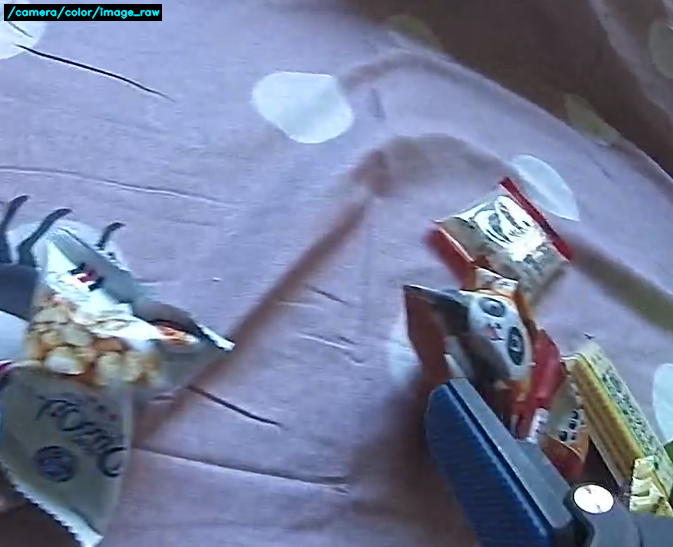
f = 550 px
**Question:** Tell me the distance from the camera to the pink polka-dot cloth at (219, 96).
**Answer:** Close to 29.5 centimeters.

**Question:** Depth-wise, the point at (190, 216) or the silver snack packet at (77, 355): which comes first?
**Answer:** That would be the silver snack packet at (77, 355).

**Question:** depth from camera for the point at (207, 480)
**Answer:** Depth: 18.0 centimeters.

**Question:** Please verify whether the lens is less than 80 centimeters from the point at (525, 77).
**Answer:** yes

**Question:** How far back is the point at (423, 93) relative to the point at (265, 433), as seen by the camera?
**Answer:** By about 18.5 centimeters.

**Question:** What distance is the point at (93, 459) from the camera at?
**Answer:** I'd say 14.5 centimeters.

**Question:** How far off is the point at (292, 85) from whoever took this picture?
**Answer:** Maybe 32.8 centimeters.

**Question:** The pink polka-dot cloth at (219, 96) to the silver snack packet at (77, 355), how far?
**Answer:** It comes to 19.9 centimeters.

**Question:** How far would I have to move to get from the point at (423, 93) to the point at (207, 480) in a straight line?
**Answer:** Around 31.0 centimeters.

